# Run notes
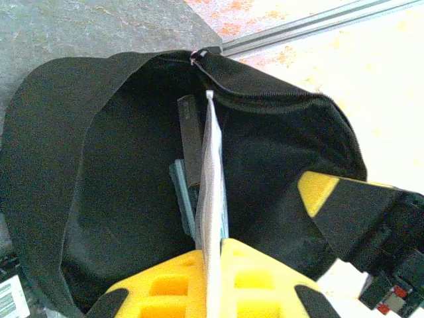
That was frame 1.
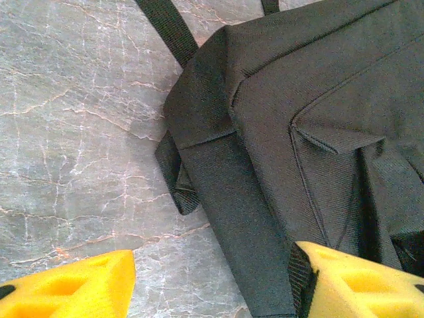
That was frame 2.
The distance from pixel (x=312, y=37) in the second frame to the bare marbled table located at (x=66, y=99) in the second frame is 0.17 m.
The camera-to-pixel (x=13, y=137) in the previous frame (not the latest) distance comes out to 0.20 m.
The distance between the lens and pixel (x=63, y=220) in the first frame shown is 0.16 m.
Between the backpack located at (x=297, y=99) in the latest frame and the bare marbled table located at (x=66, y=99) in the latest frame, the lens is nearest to the backpack.
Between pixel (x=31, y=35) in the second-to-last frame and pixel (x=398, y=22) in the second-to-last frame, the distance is 0.66 m.
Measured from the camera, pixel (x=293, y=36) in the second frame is 0.16 m away.
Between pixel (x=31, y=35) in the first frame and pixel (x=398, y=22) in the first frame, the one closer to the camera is pixel (x=31, y=35) in the first frame.
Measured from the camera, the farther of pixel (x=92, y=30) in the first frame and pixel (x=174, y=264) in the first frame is pixel (x=92, y=30) in the first frame.
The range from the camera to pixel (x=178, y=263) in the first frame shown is 0.08 m.
